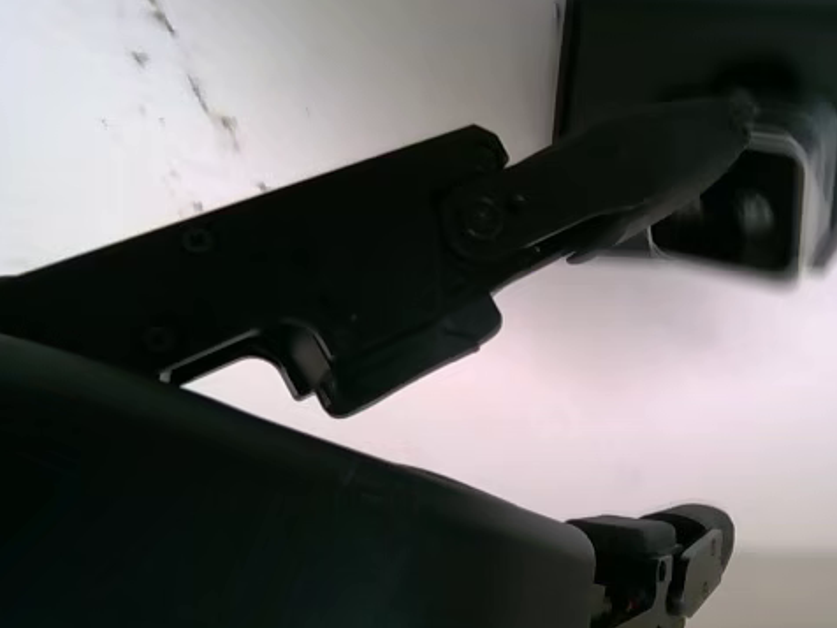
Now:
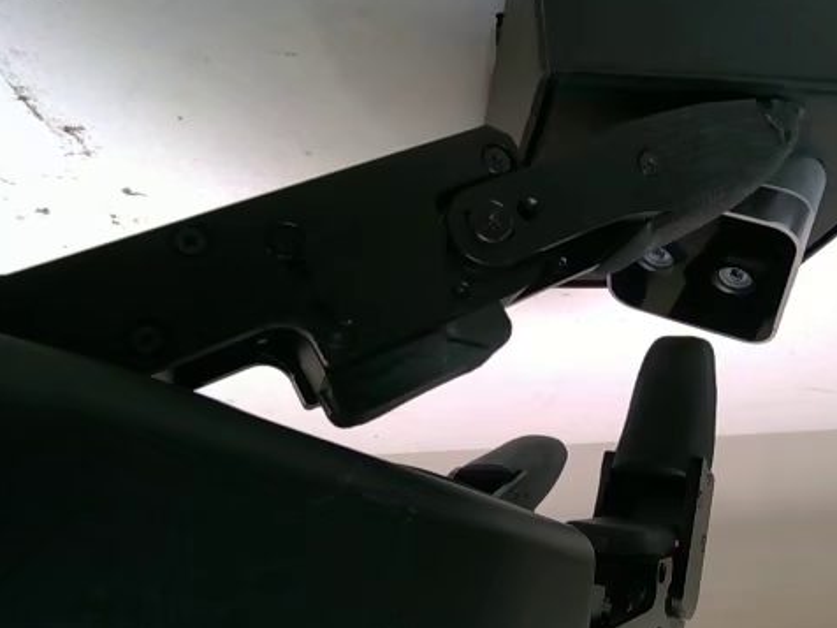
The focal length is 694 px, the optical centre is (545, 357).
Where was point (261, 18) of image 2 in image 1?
[371, 11]
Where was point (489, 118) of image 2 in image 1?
[551, 100]
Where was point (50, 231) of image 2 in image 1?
hidden
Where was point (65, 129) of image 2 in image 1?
[223, 120]
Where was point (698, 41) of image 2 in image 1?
out of view
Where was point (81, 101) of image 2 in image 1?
[236, 92]
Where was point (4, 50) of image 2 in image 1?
[189, 46]
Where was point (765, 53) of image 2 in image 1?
out of view
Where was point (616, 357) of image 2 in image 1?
[699, 417]
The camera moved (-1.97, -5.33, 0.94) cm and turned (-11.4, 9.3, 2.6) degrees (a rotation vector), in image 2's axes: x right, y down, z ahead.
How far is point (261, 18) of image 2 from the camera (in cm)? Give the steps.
Match in image 1: (371, 11)
Lens distortion: small
Corrected for the turn = (371, 11) rotated by (11.4, -9.3, -2.6) degrees = (188, -201)
Parallax in y = -201 − 18 = -219 px
Pixels from centre = -201 − 357 = -558 px
Depth = (focal length × move down − pixels from centre × move ahead) ÷ parallax = (694 × (-5.33) − (-558) × 0.94) ÷ (-219) = (-3699.02 − (-524.52)) ÷ (-219) = -3174.5 ÷ (-219) = 14.5 cm
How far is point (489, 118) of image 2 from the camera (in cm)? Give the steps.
Match in image 1: (551, 100)
Lens distortion: small
Corrected for the turn = (551, 100) rotated by (11.4, -9.3, -2.6) degrees = (415, -75)
Parallax in y = -75 − 118 = -193 px
Pixels from centre = -75 − 357 = -432 px
Depth = (focal length × move down − pixels from centre × move ahead) ÷ parallax = (694 × (-5.33) − (-432) × 0.94) ÷ (-193) = (-3699.02 − (-406.08)) ÷ (-193) = -3292.94 ÷ (-193) = 17.1 cm
